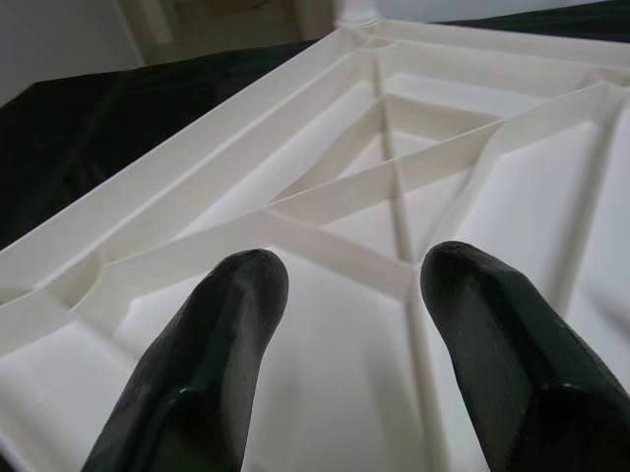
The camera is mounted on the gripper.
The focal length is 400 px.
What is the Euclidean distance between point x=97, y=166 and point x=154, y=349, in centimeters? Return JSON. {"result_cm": 29.1}
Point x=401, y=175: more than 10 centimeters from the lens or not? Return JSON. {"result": true}
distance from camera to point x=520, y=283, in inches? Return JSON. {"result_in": 2.9}
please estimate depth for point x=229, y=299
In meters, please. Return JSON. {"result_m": 0.071}
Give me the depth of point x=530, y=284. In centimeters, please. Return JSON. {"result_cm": 7.3}
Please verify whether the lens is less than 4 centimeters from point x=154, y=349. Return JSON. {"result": false}
